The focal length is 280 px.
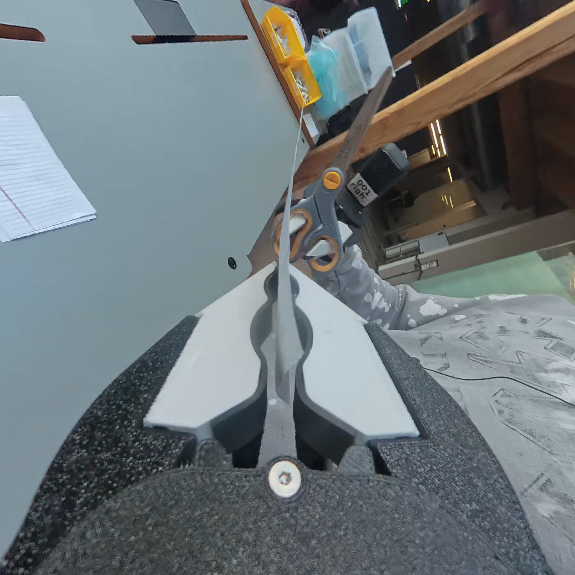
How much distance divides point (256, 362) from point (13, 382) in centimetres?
42.3

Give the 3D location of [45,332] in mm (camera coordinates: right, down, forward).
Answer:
(-329, 63, 375)

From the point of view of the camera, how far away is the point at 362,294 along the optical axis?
51.5 cm

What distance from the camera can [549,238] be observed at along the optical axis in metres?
4.980

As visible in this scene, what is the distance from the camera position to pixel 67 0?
21.61 inches

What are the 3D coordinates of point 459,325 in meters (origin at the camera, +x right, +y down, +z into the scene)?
(0.264, 0.061, 0.446)

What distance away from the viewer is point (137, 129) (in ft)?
2.018

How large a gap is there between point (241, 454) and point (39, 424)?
0.845 ft

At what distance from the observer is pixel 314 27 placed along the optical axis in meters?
3.200

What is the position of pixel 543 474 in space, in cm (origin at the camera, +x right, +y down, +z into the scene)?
(24.4, 17.9, 27.5)

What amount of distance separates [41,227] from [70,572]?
505 millimetres

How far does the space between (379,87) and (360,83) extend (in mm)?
1934

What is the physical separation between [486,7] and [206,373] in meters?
7.076

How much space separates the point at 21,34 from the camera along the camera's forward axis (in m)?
0.460

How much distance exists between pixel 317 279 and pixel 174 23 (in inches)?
38.25

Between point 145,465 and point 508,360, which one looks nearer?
point 145,465

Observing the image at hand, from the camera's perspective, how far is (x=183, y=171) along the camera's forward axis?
0.708 meters

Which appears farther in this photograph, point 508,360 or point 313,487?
point 508,360

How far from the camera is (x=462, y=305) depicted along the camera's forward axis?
50.3cm

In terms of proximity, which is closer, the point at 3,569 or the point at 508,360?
the point at 3,569

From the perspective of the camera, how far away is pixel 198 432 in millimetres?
62
